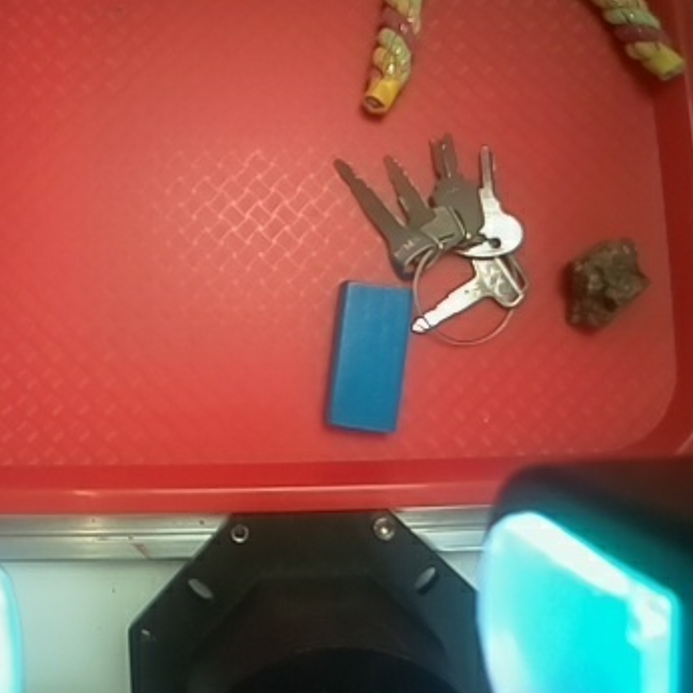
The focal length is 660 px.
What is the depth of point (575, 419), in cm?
29.7
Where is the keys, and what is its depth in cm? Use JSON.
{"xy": [445, 231], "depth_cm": 29.6}
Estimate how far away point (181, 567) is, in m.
0.292
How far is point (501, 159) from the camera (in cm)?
30.6
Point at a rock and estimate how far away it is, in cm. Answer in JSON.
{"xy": [605, 283], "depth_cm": 28.6}
